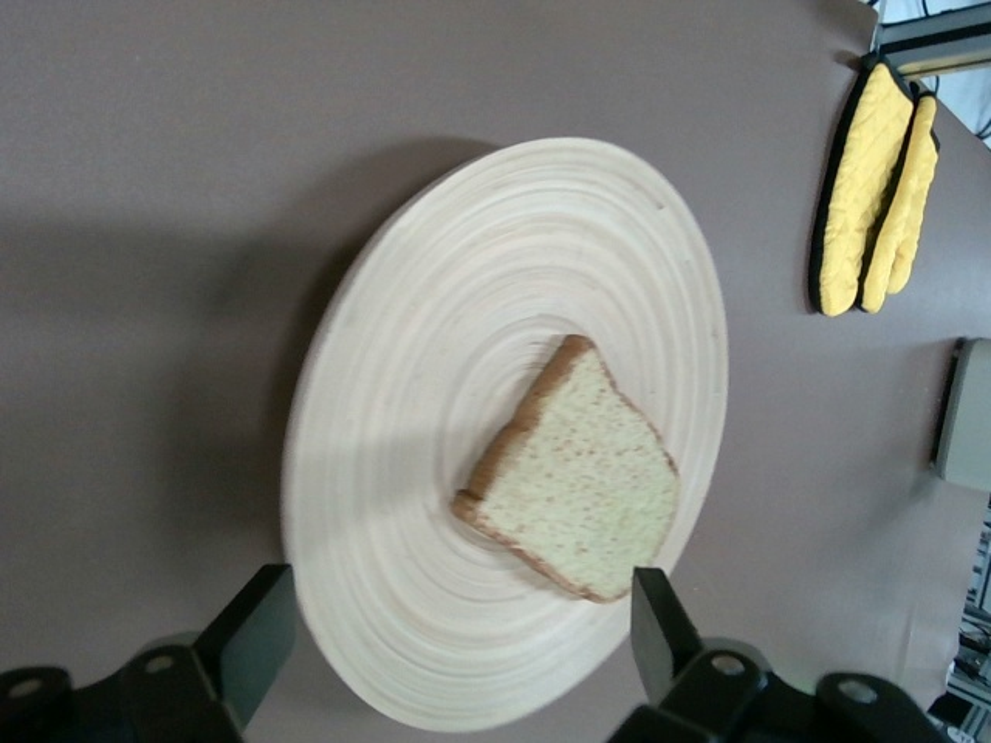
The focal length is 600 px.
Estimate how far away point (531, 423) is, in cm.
31.4
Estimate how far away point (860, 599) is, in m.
0.868
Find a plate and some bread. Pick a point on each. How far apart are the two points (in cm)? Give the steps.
Plate: at (552, 239), depth ≈ 30.0 cm
Bread: at (573, 486), depth ≈ 33.4 cm
Gap across the image ≈ 13.1 cm
Depth gap = 33.4 - 30.0 = 3.4 cm
Total distance = sqrt(gap across the image^2 + depth gap^2) = sqrt(13.1^2 + 3.4^2) = 13.5 cm
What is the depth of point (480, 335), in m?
0.295
